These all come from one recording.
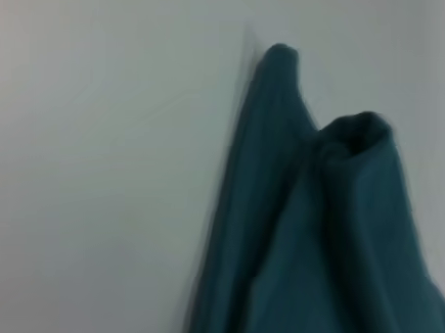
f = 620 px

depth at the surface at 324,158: 11.4 in
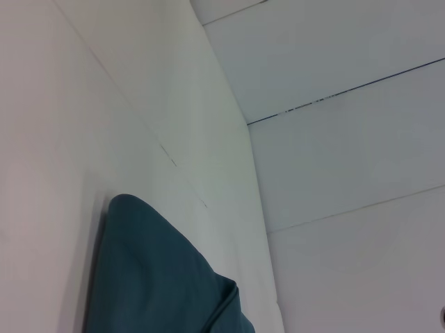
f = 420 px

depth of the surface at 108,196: 14.1 in
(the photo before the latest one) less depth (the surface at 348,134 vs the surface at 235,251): the surface at 235,251
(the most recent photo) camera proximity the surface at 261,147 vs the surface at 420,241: the surface at 420,241
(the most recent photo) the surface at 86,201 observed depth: 12.8 in
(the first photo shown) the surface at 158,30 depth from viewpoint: 9.6 in
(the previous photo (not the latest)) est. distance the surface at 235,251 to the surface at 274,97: 3.8 in
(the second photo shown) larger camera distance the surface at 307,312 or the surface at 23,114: the surface at 307,312
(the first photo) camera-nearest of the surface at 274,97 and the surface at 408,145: the surface at 274,97
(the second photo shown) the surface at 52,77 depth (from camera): 13.1 in
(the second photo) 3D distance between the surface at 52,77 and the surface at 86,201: 3.9 in
